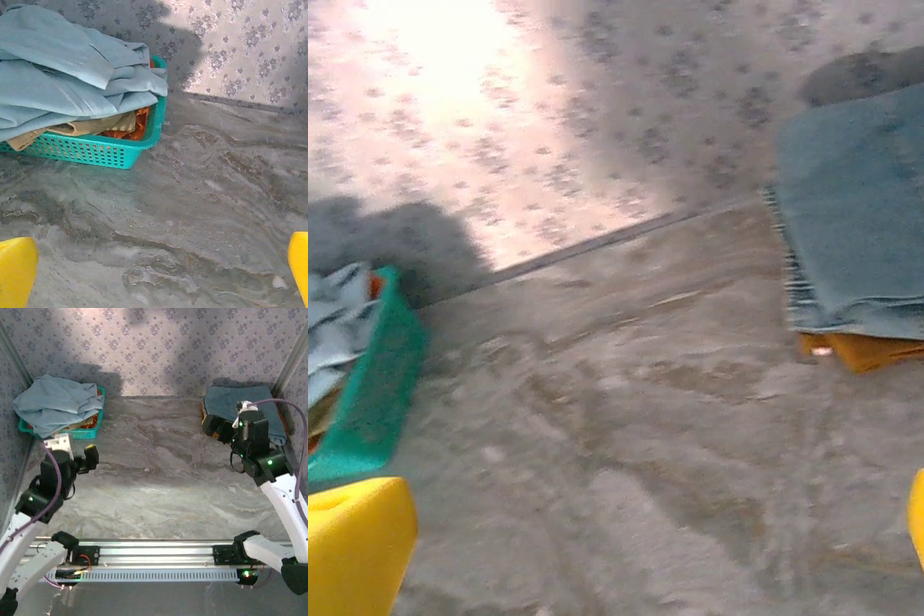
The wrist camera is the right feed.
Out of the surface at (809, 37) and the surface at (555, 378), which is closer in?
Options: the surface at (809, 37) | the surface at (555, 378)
the surface at (809, 37)

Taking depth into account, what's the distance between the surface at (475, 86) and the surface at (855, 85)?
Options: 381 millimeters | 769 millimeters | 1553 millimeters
381 millimeters

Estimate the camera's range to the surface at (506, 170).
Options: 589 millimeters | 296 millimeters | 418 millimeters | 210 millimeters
589 millimeters

